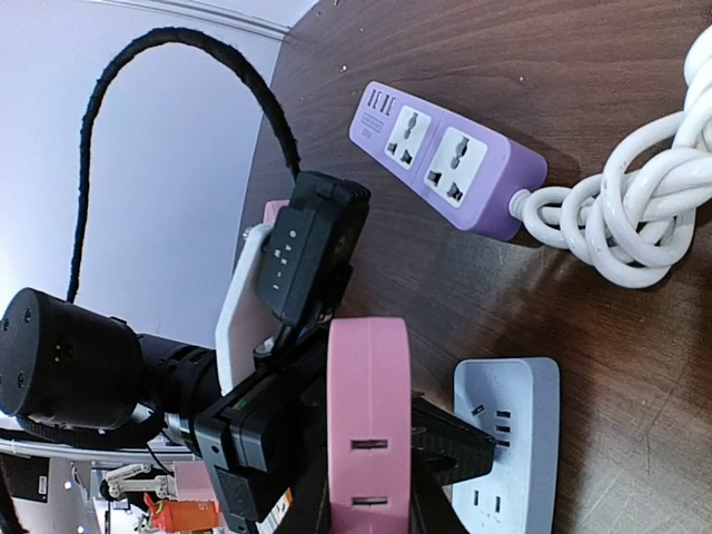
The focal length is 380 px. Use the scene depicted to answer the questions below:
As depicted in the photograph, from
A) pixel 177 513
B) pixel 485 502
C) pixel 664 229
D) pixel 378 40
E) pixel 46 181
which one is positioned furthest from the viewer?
pixel 177 513

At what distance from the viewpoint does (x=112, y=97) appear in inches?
22.58

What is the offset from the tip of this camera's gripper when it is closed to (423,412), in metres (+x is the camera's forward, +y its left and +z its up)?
(0.049, -0.023, -0.004)

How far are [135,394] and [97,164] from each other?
653mm

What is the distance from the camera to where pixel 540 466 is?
0.13m

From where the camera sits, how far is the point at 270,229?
129mm

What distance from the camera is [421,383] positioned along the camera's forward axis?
0.23 m

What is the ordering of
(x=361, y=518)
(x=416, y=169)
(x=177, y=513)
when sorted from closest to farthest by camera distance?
(x=361, y=518)
(x=416, y=169)
(x=177, y=513)

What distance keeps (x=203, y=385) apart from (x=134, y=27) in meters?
0.77

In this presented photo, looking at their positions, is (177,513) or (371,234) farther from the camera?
(177,513)

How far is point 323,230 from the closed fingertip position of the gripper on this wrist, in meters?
0.07

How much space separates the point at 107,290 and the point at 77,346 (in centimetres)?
65.9

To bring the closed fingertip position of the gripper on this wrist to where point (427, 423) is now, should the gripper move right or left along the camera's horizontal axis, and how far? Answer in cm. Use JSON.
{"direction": "right", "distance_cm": 2.4}

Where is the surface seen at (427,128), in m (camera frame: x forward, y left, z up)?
(0.199, -0.037, 0.076)

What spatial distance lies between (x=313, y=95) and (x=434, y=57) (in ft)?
0.81

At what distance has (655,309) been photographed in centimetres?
11.4

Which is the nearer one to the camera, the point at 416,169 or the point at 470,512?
the point at 470,512

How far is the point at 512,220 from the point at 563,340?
6.2 centimetres

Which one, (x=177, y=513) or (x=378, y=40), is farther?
(x=177, y=513)

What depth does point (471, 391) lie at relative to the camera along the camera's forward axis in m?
0.16

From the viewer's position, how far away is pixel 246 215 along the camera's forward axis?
688 millimetres

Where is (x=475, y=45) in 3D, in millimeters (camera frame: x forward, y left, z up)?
(210, -75, 143)

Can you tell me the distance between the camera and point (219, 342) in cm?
13.6

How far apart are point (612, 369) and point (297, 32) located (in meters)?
0.68

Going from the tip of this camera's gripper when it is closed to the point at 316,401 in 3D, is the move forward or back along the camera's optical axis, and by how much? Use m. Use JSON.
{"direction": "forward", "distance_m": 0.039}

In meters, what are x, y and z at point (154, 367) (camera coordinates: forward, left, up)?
(0.169, 0.106, -0.053)

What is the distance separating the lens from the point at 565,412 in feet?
0.46
